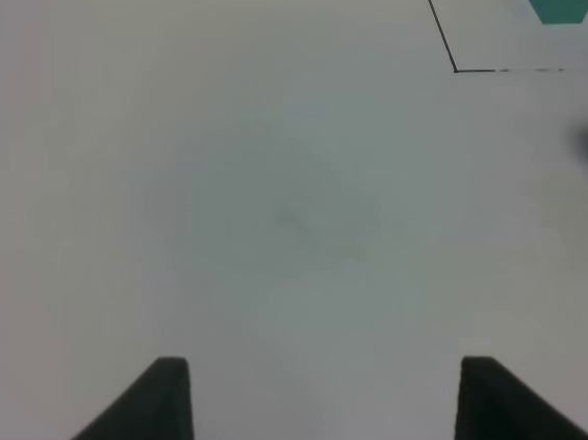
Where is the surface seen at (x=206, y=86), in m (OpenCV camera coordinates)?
(-0.071, -0.108, 0.515)

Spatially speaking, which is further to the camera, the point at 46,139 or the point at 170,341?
the point at 46,139

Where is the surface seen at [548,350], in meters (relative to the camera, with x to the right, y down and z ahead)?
(0.154, 0.079, 0.379)

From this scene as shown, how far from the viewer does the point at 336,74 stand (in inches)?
20.94

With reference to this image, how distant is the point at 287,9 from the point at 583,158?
28.9 centimetres

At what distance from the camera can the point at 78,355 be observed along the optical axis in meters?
0.366

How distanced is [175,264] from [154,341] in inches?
2.16

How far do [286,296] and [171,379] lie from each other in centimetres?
28.8

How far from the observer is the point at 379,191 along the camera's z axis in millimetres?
453

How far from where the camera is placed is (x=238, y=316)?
1.264 feet

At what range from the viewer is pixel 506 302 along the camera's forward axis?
399 mm

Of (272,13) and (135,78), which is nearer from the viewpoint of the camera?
(135,78)

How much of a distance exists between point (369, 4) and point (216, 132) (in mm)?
218

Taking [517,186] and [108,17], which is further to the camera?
[108,17]

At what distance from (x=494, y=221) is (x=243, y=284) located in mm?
182

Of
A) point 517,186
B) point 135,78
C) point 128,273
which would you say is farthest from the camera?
point 135,78

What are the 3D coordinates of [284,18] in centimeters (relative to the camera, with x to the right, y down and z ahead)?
(-0.8, -18.3, 57.6)

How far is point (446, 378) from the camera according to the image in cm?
36.5

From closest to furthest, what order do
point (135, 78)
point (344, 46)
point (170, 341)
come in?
point (170, 341)
point (135, 78)
point (344, 46)

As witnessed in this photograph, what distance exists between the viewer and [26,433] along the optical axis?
0.336m

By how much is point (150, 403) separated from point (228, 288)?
11.77 inches

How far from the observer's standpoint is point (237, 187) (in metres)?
0.450

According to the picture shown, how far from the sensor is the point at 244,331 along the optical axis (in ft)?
1.244
